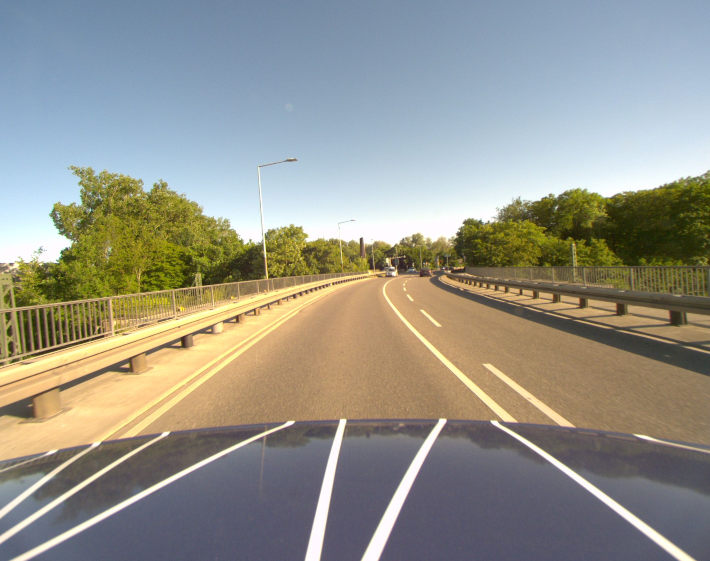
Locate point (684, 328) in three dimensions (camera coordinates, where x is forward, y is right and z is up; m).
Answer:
(6.34, 6.68, -0.98)

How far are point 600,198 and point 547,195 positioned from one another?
10602 mm

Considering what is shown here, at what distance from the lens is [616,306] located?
752 cm

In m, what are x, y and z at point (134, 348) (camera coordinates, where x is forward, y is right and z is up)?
(3.91, -3.01, -0.92)

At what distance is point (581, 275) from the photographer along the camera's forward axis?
13.3 m

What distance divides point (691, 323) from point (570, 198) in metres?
71.4

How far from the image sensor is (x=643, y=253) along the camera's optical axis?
59.6m

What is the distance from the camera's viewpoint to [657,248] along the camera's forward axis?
2213 inches

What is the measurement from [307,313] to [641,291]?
37.8 feet

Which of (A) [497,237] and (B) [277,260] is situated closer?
(B) [277,260]

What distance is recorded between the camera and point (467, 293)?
56.6ft

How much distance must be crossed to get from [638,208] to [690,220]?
37.0ft

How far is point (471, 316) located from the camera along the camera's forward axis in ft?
31.9

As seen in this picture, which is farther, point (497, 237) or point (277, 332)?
point (497, 237)

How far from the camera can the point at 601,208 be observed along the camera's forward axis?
59800mm

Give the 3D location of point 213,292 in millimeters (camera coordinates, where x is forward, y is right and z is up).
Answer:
(12153, -5998, -524)

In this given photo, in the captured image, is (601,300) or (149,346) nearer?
(149,346)

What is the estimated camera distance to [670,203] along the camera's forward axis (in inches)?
2218

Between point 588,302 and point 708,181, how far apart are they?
248 feet

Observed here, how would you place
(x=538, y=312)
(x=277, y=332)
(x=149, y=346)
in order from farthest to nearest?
(x=538, y=312) > (x=277, y=332) > (x=149, y=346)

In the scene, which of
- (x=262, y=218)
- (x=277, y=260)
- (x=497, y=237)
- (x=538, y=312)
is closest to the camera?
(x=538, y=312)

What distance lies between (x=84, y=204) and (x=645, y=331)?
260 feet

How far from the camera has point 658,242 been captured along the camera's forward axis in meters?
58.9
